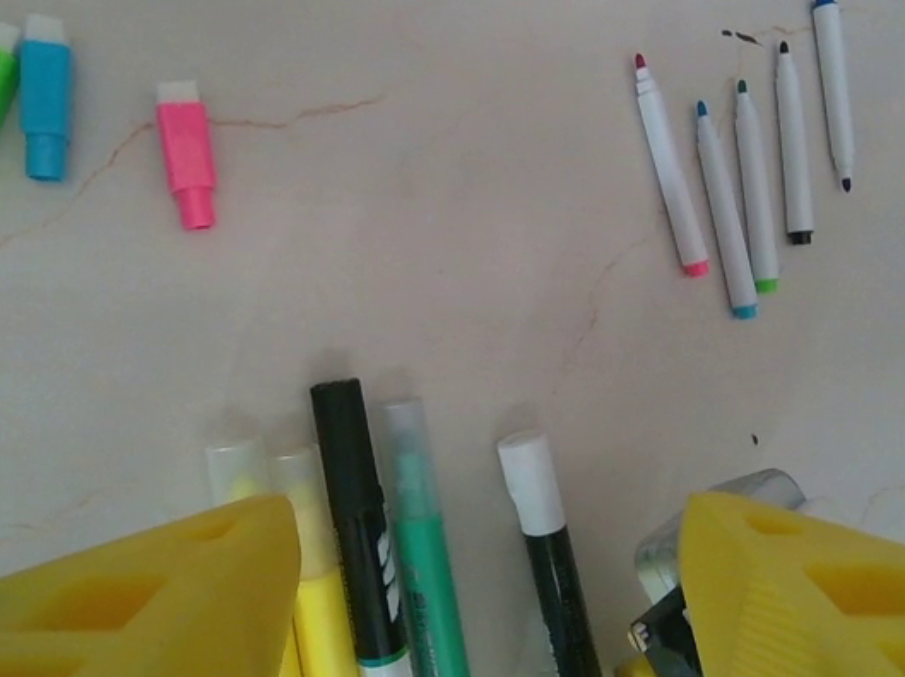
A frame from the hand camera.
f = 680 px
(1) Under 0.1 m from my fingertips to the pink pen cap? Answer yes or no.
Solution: No
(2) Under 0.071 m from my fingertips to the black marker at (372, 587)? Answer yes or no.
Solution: No
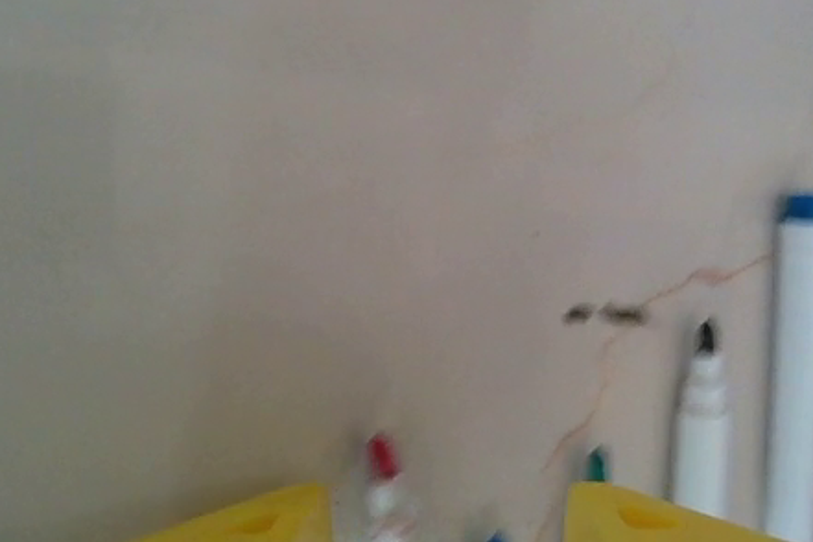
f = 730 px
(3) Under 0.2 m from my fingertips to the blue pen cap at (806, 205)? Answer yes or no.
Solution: Yes
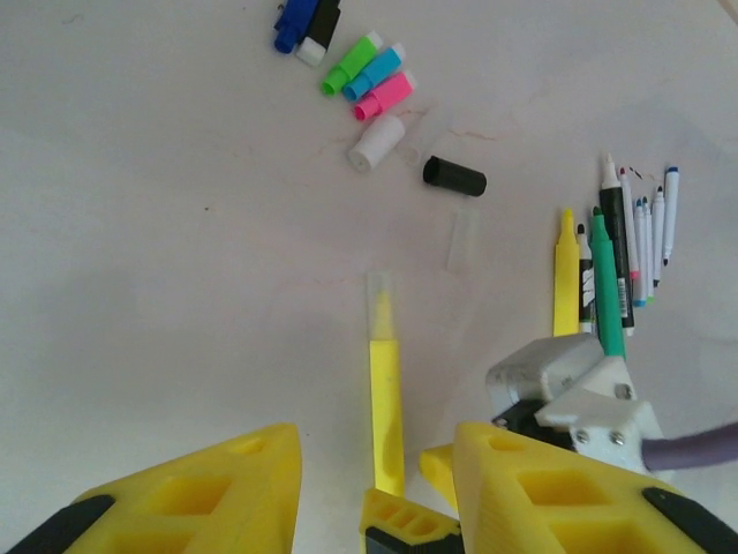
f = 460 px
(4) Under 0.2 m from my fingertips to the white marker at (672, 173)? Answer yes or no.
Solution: No
